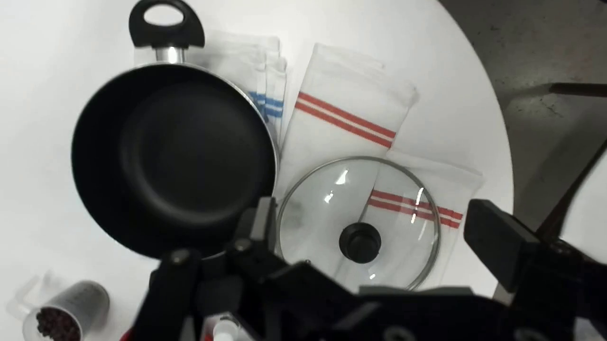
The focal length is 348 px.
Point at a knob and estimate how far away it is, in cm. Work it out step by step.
Position in the image: (360, 243)
Edges: (339, 236), (379, 249)
Apparent size = √((379 - 339)² + (249 - 236)²) = 42 px
Actual size ≈ 6.0 cm
Depth = focal length · actual size / apparent size = 348 · 6.0 / 42 = 49.7 cm
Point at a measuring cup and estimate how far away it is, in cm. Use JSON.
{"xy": [89, 300], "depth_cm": 52.1}
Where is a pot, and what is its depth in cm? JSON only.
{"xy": [189, 147], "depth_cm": 49.8}
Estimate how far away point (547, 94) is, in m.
1.243
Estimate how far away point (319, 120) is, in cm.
50.6
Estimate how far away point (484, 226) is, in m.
0.146
